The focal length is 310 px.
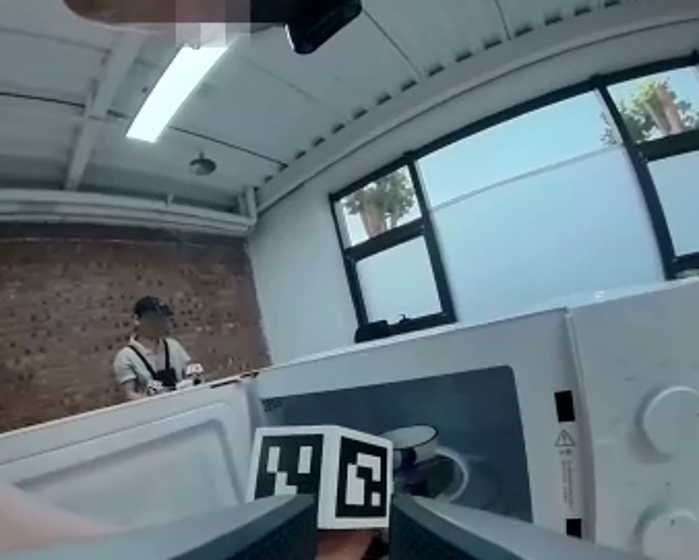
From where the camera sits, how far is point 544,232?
86.50 inches

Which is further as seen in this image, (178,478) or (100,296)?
(100,296)

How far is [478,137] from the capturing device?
2.544 metres

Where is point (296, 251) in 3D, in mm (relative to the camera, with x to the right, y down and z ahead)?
(-562, -317, 3375)

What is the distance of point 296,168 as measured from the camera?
3.166 meters

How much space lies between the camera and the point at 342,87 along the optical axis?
236.3 centimetres

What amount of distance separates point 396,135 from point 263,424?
279.1cm

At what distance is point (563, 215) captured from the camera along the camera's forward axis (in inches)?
83.46

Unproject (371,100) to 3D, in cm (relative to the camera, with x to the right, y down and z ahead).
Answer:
(17.2, -151.8, 255.4)

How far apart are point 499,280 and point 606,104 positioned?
164.5 cm

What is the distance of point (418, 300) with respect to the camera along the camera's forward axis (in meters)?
2.787

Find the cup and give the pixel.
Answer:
[414, 445]

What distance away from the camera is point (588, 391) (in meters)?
0.153

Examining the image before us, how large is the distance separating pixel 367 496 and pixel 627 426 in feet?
0.562

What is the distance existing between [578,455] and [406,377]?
5.79 inches

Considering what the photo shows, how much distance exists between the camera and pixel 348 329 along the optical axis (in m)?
2.983

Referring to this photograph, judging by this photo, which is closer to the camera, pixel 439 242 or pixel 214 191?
pixel 439 242

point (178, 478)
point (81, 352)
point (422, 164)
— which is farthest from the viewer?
point (422, 164)
